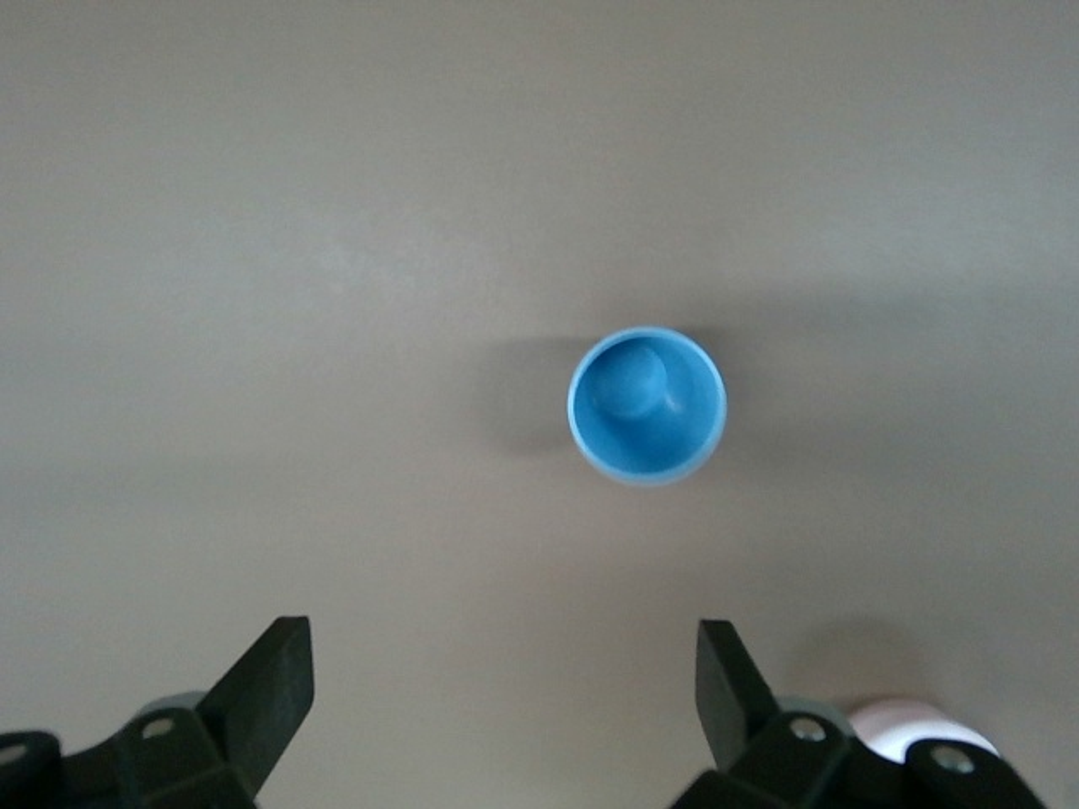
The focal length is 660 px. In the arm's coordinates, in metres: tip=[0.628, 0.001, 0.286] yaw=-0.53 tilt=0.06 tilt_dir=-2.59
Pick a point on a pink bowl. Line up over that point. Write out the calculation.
Pink bowl: at (917, 725)
Going straight down, the gripper lands at: (541, 444)
Error right in the picture ≈ 0.261 m
Error up in the picture ≈ -0.200 m
Picture right, in the arm's axes = (cos(yaw), sin(yaw)) = (cos(-0.53), sin(-0.53)) = (0.863, -0.506)
Picture up, in the arm's axes = (-sin(yaw), cos(yaw)) = (0.506, 0.863)
Move = error right * picture right + error up * picture up = 0.261 * (0.863, -0.506) + (-0.200) * (0.506, 0.863) = (0.124, -0.305) m
Goal = tip + move = (0.628, 0.001) + (0.124, -0.305) = (0.752, -0.304) m
Length of the move = sqrt(0.124^2 + (-0.305)^2) = 0.329 m
Lined up before moving (within 0.02 m)? 0.329 >= 0.02, so no
